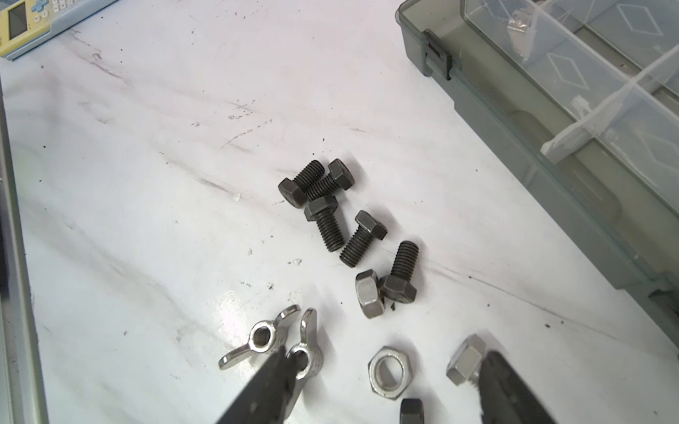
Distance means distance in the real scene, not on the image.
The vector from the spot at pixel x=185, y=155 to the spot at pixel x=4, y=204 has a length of 18 centimeters.
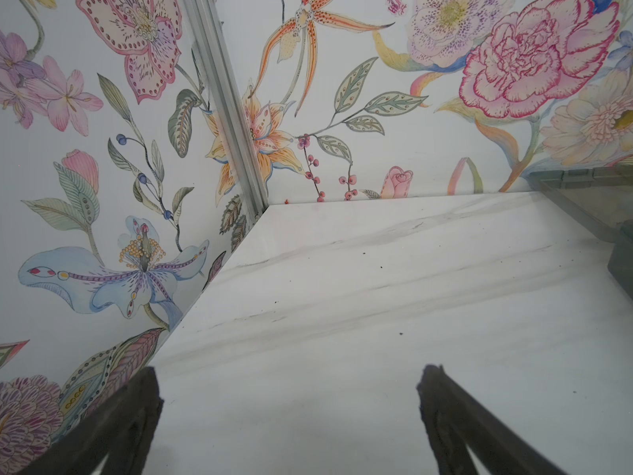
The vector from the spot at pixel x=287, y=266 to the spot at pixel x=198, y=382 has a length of 17 centimeters.
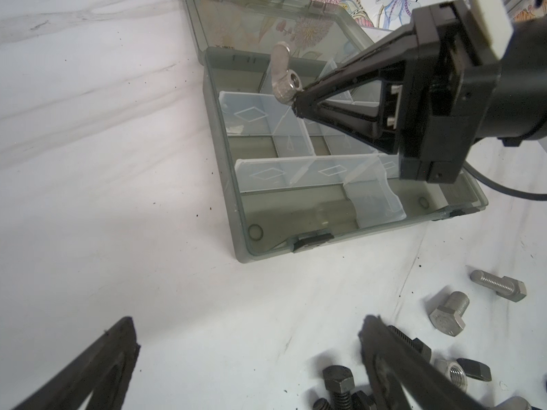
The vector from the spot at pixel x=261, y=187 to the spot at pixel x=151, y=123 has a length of 13 centimeters.
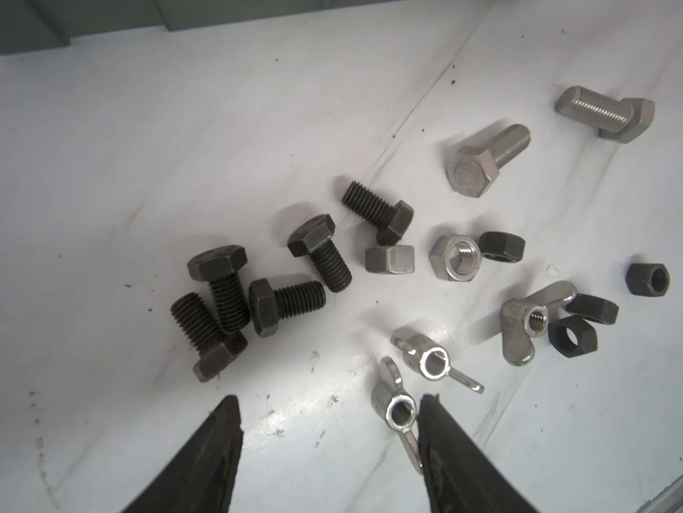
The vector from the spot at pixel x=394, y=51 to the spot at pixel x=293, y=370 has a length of 17 centimeters.
